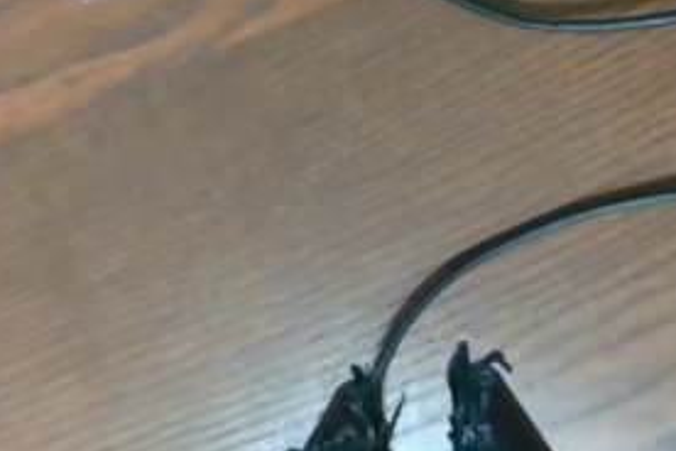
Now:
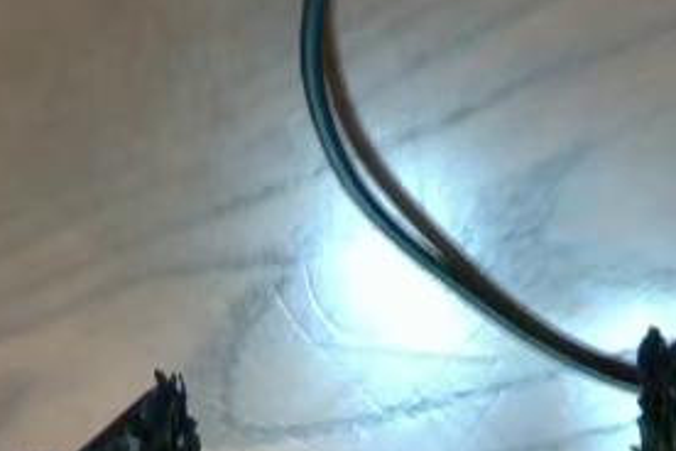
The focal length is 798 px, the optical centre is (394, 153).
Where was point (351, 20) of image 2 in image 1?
[393, 391]
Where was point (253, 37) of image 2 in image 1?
[333, 394]
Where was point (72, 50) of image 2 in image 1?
[220, 388]
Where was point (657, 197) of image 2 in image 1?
out of view
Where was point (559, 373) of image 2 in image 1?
out of view
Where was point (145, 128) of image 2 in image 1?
[255, 443]
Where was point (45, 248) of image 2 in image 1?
out of view
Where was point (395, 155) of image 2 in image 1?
out of view
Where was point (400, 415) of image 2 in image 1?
out of view
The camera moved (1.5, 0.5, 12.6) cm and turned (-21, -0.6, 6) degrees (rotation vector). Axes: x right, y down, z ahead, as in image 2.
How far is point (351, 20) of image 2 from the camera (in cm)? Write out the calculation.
In image 1: (393, 391)
Lens distortion: small
With the camera's turn undone = (393, 391) rotated by (21, 0.6, -6) degrees = (410, 91)
Parallax in y = 91 - 20 = 71 px
Pixels from centre = 91 - 153 = -62 px
Depth = (focal length * move down - pixels from centre * move ahead) / parallax = (798 * 0.5 - (-62) * 12.6) / 71 = (399 - (-781.2)) / 71 = 1180.2 / 71 = 16.6 cm
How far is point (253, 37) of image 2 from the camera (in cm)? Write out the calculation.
In image 1: (333, 394)
Lens distortion: small
With the camera's turn undone = (333, 394) rotated by (21, 0.6, -6) degrees = (353, 99)
Parallax in x = 353 - 253 = 100 px
Pixels from centre = 353 - 394 = -41 px
Depth = (focal length * move right - pixels from centre * move ahead) / parallax = (798 * 1.5 - (-41) * 12.6) / 100 = (1197 - (-516.6)) / 100 = 1713.6 / 100 = 17.1 cm
